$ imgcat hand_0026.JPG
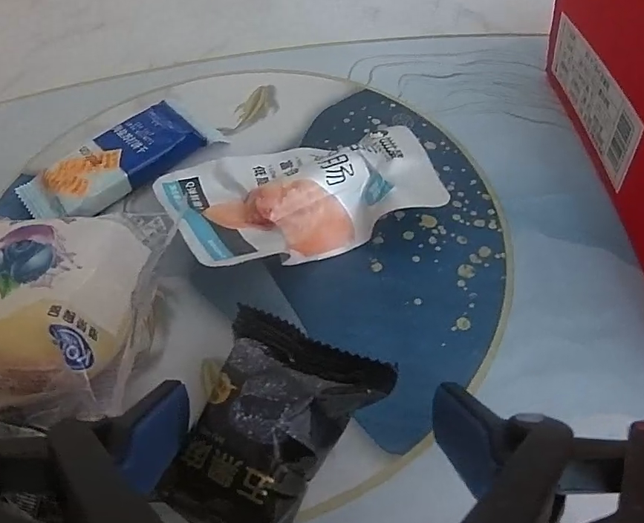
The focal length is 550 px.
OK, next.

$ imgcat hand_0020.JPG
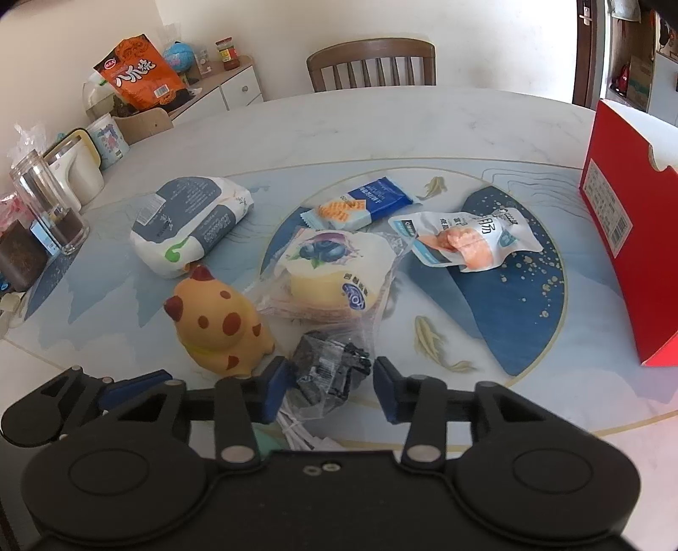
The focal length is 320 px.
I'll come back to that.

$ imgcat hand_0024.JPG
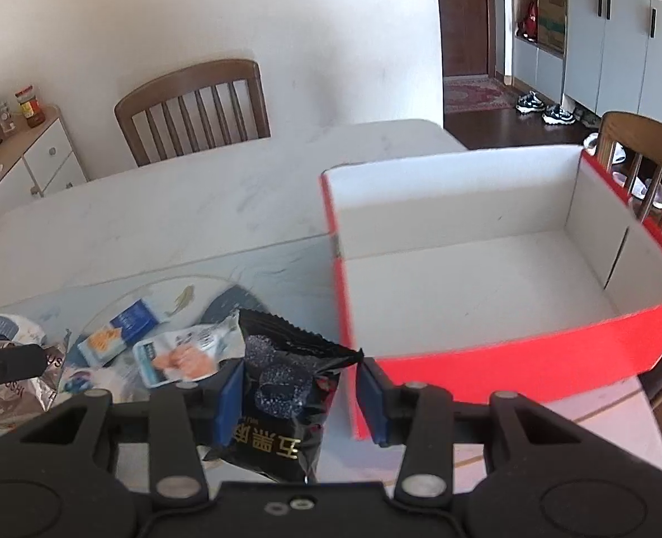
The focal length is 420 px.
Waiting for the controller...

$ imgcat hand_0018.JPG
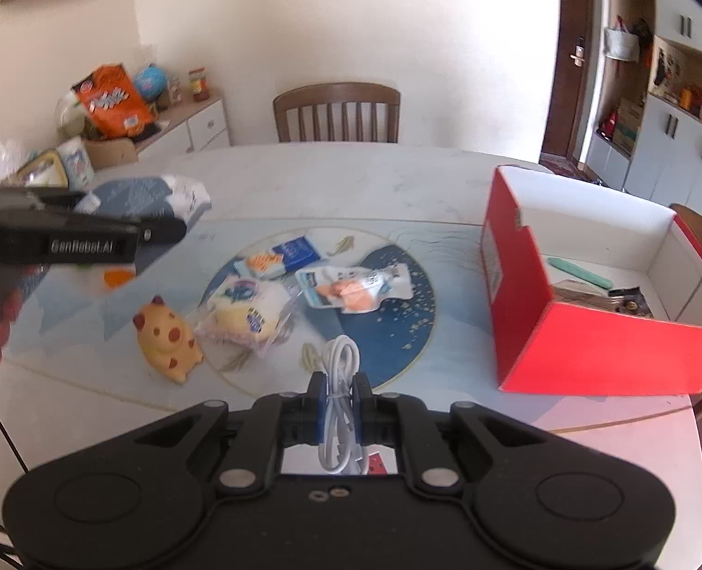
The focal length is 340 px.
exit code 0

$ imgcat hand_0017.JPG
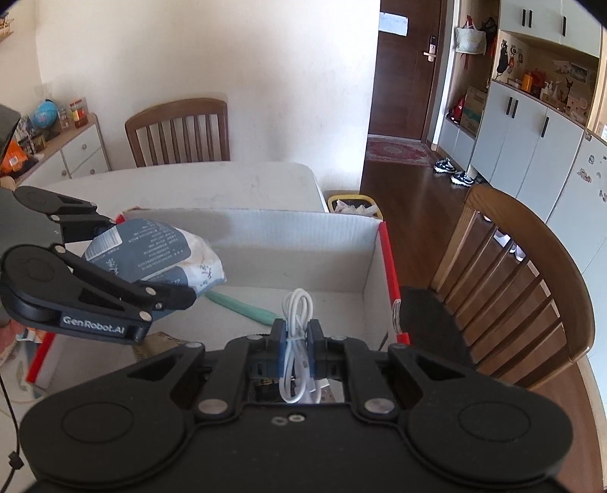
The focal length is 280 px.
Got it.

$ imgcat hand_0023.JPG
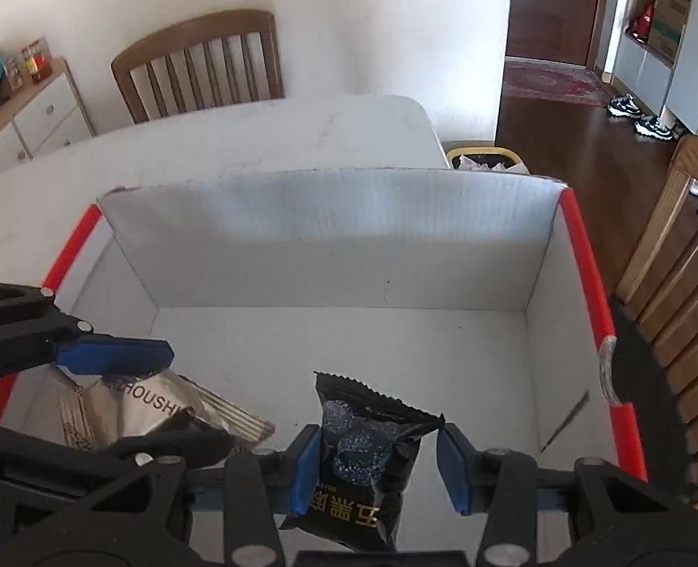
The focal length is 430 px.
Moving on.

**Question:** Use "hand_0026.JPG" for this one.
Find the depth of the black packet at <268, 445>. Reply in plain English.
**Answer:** The black packet at <268, 445> sits about 5.4in away.

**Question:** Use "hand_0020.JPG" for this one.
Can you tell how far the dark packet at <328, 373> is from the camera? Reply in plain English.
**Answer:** It's 5.4in away.

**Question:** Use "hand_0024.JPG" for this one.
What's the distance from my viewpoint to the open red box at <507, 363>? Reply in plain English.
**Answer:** 9.2in from the camera.

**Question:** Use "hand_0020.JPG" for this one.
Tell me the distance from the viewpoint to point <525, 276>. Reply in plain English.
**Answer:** I'd say 8.0in.

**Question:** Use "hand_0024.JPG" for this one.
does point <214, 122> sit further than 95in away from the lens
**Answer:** No.

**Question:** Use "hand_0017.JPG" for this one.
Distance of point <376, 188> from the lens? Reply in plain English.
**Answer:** That's 79.5in.

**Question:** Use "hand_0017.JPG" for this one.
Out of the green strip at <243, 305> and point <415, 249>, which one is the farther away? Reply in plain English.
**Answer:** Looks like point <415, 249>.

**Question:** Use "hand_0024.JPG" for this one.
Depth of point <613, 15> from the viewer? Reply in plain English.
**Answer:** Estimated at 57.9in.

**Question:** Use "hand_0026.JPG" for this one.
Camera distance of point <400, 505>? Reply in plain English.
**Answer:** Point <400, 505> sits about 6.1in away.

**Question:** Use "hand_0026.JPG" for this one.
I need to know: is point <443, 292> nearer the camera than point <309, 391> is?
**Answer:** No.

